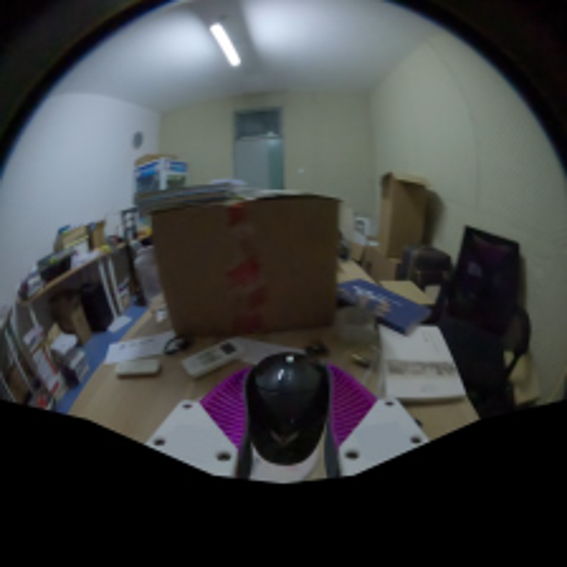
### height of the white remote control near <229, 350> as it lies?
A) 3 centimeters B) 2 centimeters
B

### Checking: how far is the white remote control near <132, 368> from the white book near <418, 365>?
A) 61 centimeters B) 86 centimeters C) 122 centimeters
A

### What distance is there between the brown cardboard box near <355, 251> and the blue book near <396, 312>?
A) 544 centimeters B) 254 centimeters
B

